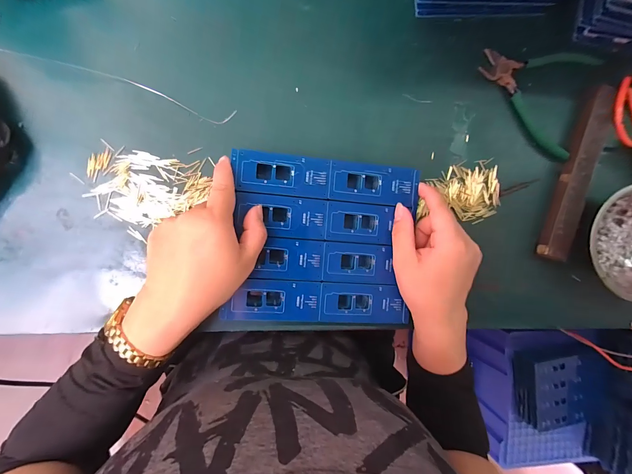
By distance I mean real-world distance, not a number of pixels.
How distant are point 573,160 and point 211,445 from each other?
446mm

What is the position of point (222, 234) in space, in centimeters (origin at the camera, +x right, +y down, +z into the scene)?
(-7.4, -0.2, 22.6)

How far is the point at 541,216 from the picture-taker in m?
0.341

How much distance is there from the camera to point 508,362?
2.329 feet

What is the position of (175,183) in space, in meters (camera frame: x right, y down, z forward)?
(-0.138, -0.052, 0.280)

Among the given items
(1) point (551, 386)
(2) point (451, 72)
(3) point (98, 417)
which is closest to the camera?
(3) point (98, 417)

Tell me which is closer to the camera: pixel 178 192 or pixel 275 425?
pixel 275 425

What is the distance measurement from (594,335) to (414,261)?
0.771 m

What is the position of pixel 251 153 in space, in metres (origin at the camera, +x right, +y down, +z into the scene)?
(-0.060, -0.078, 0.268)

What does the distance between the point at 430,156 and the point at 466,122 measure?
0.057m

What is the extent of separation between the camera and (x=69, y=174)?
26.8cm

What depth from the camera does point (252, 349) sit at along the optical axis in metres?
0.329

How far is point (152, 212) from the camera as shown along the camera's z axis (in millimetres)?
278

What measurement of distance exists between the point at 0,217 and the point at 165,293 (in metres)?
0.191

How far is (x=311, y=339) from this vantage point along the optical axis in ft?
1.162

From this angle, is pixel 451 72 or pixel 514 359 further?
pixel 514 359

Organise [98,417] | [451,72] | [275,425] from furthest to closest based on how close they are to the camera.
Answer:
[451,72], [98,417], [275,425]

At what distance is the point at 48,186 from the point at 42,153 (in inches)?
1.23

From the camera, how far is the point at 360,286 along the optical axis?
0.291 meters

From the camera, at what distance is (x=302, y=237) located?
278 mm

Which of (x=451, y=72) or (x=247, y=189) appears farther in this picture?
(x=451, y=72)

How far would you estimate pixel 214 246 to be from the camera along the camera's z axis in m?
0.223

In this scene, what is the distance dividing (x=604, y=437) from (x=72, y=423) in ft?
3.483
